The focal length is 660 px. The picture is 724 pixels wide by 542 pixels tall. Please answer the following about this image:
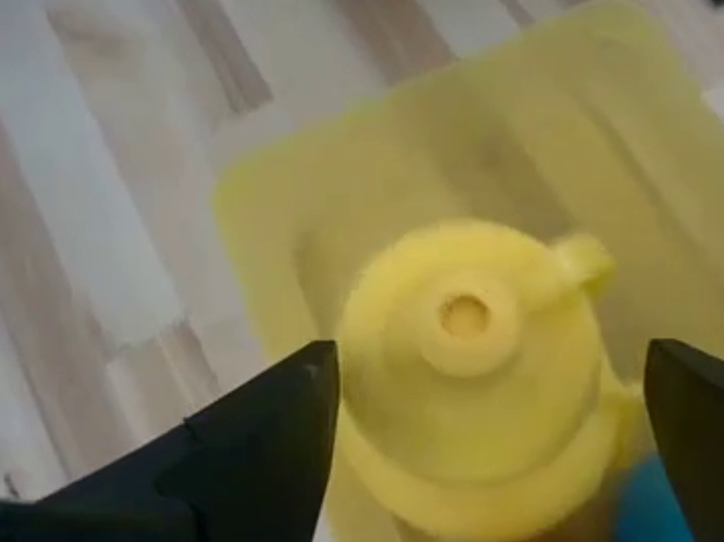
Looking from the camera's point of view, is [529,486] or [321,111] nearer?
[529,486]

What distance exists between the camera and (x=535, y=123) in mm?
306

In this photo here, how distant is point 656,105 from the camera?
0.968 ft

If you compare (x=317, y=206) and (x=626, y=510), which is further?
(x=317, y=206)

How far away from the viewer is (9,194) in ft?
1.162

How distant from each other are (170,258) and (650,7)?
270 mm

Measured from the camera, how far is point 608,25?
0.286 m

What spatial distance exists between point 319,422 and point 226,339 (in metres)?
0.219

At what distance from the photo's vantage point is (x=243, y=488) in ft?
0.232

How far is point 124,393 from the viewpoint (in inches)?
12.33

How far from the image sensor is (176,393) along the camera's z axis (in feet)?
1.011

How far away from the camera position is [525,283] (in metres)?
0.115

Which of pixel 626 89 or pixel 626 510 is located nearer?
pixel 626 510

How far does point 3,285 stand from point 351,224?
0.572ft

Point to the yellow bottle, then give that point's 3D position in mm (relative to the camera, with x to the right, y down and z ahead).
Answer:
(470,371), at (18, 17, 109)

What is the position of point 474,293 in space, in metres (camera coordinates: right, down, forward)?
(0.020, 0.004, 0.112)

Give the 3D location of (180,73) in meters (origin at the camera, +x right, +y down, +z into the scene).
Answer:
(-0.094, -0.104, 0.354)

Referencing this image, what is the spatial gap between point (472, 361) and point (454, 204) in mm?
202
